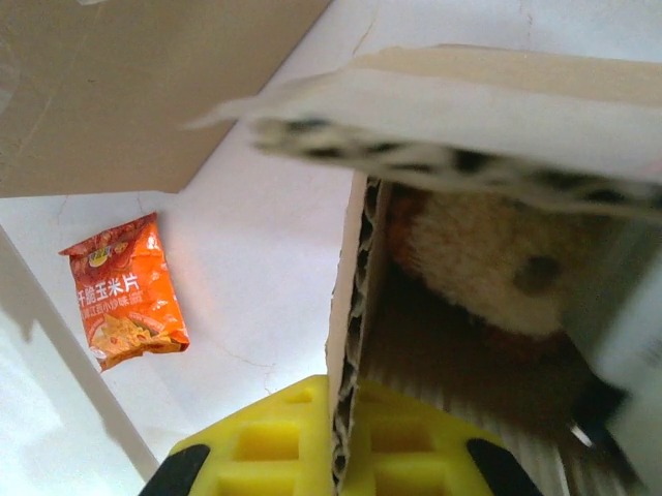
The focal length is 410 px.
What's the depth to point x=167, y=41? (in centimetres) Answer in JSON.
Answer:
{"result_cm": 22.6}
Compare the depth of point x=112, y=187 and point x=622, y=56. Which is farther? Answer in JSON.
Answer:
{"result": "point x=112, y=187"}
closer to camera: point x=142, y=153 or point x=484, y=295? Answer in JSON.
Answer:
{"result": "point x=484, y=295"}
